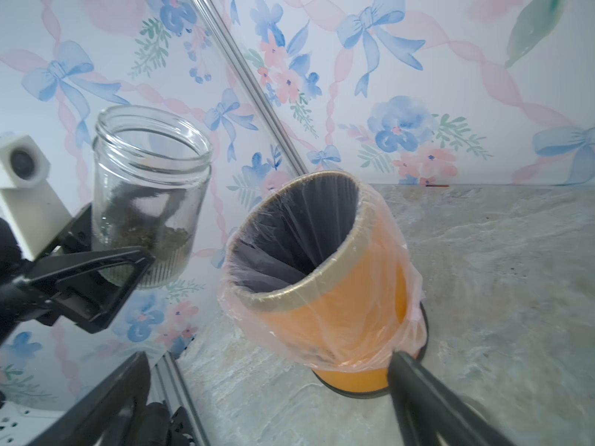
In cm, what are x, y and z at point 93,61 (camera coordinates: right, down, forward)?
(-46.7, -34.4, 52.9)

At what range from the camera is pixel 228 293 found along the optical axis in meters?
0.327

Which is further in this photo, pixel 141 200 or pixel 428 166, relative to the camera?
pixel 428 166

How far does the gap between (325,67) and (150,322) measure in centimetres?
80.0

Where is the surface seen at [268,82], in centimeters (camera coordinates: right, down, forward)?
(-9.3, -40.1, 76.1)

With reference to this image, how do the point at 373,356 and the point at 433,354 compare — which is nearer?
the point at 373,356

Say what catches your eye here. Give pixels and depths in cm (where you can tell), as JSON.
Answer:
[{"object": "open clear jar", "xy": [150, 184]}, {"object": "bin", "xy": [339, 320], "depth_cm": 29.4}]

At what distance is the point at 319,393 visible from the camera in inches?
17.43

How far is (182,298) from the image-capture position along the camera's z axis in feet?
2.414

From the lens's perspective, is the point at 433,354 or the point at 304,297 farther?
the point at 433,354

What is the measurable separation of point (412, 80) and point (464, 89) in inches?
3.68

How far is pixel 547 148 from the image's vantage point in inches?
19.02

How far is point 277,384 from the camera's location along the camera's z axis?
49.1cm

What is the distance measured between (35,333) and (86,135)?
446mm

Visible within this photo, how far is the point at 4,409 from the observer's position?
36.3 centimetres

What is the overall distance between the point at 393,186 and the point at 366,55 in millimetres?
312

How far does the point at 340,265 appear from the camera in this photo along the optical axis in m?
0.272

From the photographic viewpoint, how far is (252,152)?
839 millimetres
